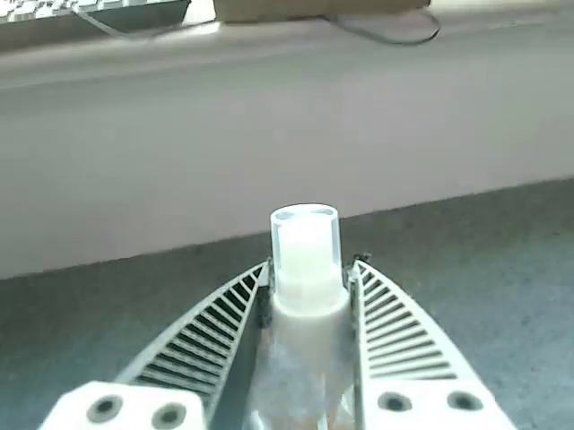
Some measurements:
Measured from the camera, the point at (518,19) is 39.6 cm away.
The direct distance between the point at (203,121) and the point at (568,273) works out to 44.7 cm.
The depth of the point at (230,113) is 42.7 cm.
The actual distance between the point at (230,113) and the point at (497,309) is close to 35.4 cm.
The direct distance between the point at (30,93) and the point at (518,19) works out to 47.1 cm.
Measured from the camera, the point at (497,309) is 43.8 cm away.
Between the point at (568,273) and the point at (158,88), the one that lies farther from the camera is the point at (568,273).
